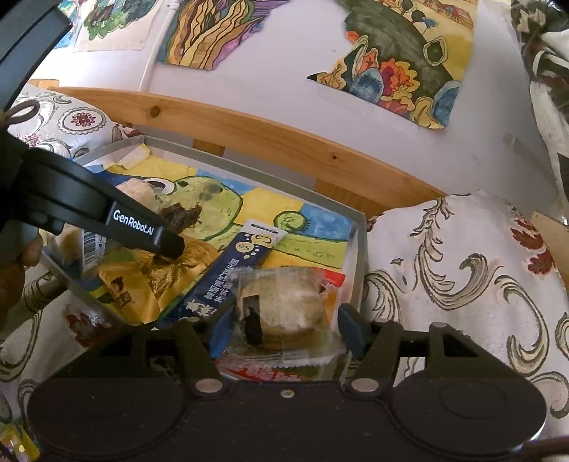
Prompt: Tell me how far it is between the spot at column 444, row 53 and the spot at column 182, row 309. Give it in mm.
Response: 504 mm

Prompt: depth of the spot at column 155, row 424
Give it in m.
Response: 0.040 m

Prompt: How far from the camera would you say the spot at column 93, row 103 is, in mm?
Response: 329 mm

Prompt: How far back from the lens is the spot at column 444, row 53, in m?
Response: 0.295 m

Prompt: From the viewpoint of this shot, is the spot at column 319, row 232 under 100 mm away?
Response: no

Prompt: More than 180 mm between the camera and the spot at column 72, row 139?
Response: yes

